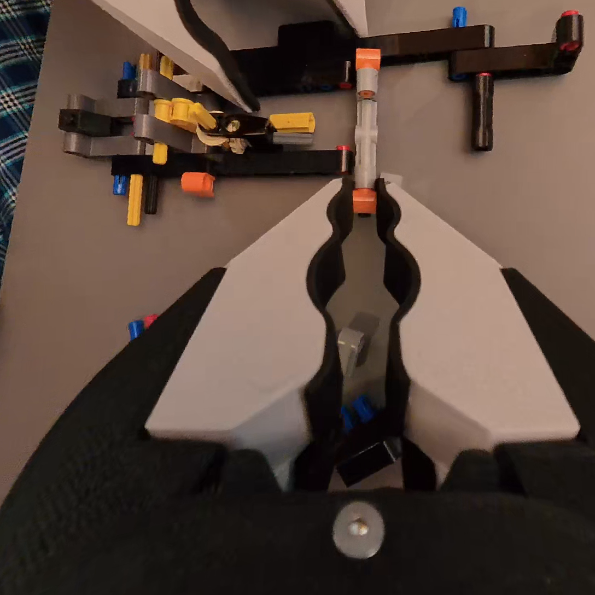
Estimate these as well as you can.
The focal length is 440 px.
Give the depth of point (58, 299) relative to the camera.
Answer:
Close to 22.3 centimeters.
depth from camera for point (295, 398)
Answer:
It's 7.2 centimeters away.
Between point (576, 254) and point (522, 324), which is at greater depth?
Answer:
Looks like point (576, 254).
what depth is point (130, 145) at
Answer:
Point (130, 145) sits about 18.4 centimeters away.
Give me the depth of point (10, 414).
Answer:
It's roughly 24.2 centimeters from the lens.
